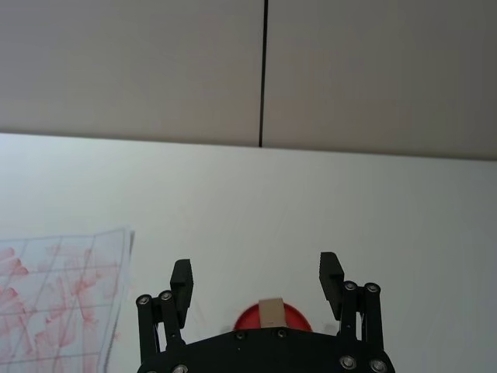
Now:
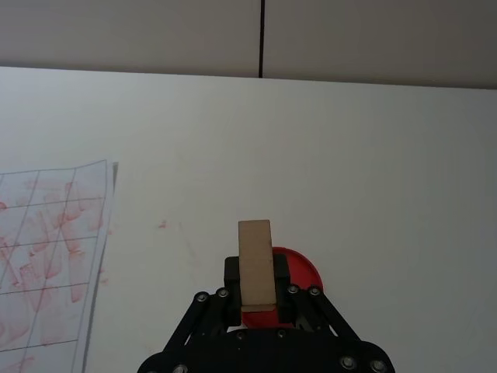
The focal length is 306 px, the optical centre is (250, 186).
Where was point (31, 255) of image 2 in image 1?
[47, 321]
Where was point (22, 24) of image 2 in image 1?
[59, 103]
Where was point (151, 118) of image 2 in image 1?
[166, 190]
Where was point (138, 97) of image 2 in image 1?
[155, 169]
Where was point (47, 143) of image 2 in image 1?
[71, 211]
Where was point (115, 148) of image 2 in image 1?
[132, 218]
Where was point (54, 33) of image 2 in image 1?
[85, 110]
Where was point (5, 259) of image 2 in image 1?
[21, 326]
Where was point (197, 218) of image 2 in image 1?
[207, 288]
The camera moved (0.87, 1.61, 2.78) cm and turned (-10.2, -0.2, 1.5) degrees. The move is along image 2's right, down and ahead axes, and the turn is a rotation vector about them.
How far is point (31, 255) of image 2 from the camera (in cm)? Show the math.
Same point in image 1: (47, 321)
Lens distortion: small
Without the rotation = (47, 321) rotated by (10.2, 0.2, -1.5) degrees = (63, 265)
Disparity in x = 63 - 31 = 32 px
Pixels from centre = 63 - 250 = -187 px
Depth = (focal length * move right - pixels from centre * move ahead) / disparity = (306 * 0.87 - (-187) * 2.78) / 32 = (266.22 - (-519.86)) / 32 = 786.08 / 32 = 24.6 cm
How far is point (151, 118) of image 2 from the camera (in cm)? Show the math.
Same point in image 1: (166, 190)
Lens distortion: small
Without the rotation = (166, 190) rotated by (10.2, 0.2, -1.5) degrees = (165, 137)
Disparity in y = 137 - 118 = 19 px
Pixels from centre = 137 - 186 = -49 px
Depth = (focal length * move down - pixels from centre * move ahead) / disparity = (306 * 1.61 - (-49) * 2.78) / 19 = (492.66 - (-136.22)) / 19 = 628.88 / 19 = 33.1 cm
